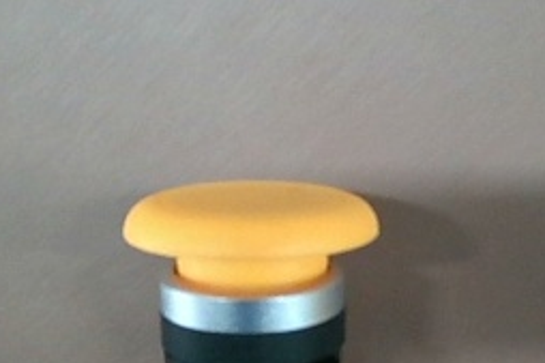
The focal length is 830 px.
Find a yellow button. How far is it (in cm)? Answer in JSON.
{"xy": [247, 239], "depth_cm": 12.4}
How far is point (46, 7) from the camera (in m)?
0.153
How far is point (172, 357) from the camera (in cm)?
13.4
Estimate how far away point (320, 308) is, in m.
0.130
